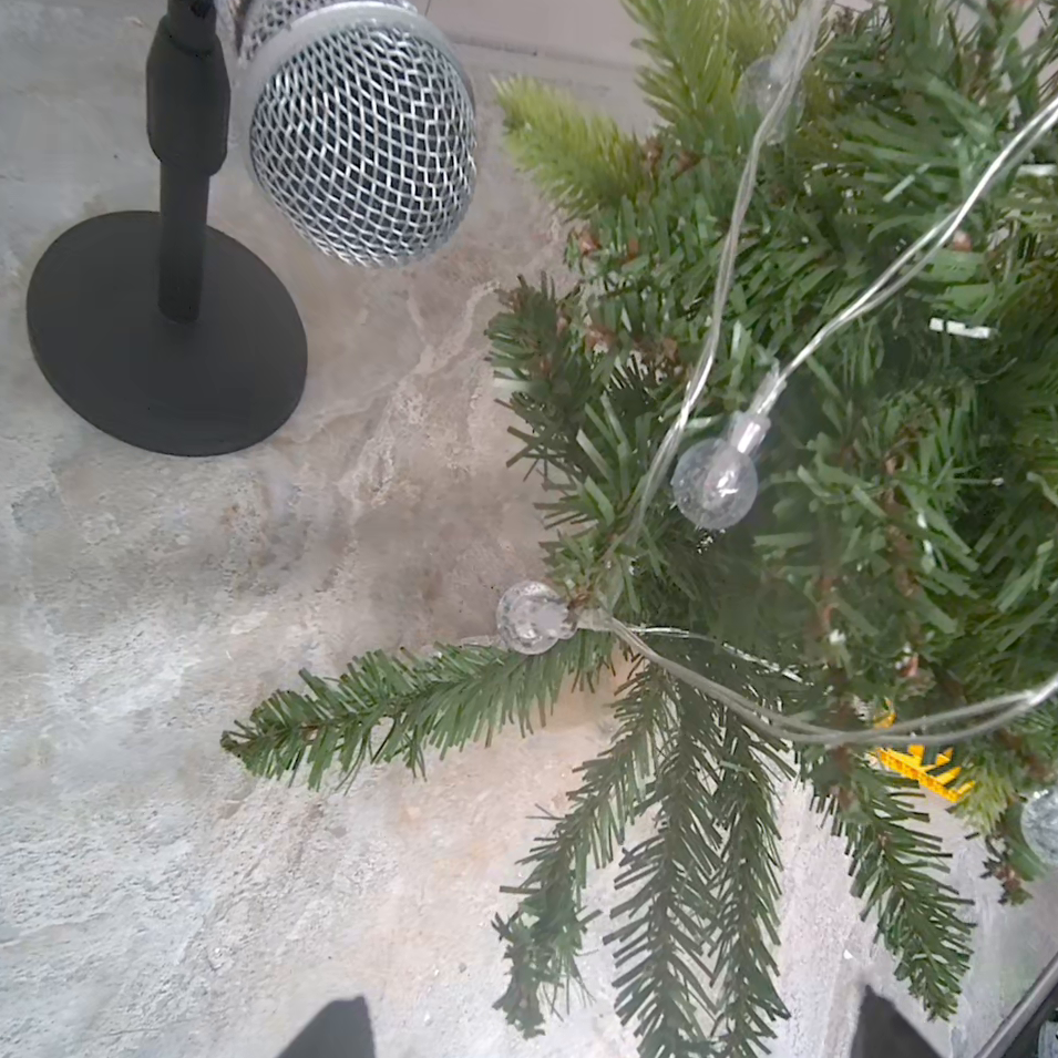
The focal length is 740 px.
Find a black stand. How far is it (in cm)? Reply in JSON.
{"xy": [161, 319], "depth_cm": 33.6}
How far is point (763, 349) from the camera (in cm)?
15.8
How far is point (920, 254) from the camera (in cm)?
15.2
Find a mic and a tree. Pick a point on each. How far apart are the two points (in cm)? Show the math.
Mic: pixel (352, 102), depth ≈ 14.9 cm
Tree: pixel (1010, 439), depth ≈ 16.1 cm
Gap in the image plane ≈ 15.1 cm
Depth gap = 16.1 - 14.9 = 1.2 cm
Distance = sqrt(gap in the image plane^2 + depth gap^2) = sqrt(15.1^2 + 1.2^2) = 15.1 cm
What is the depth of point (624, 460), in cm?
17.2
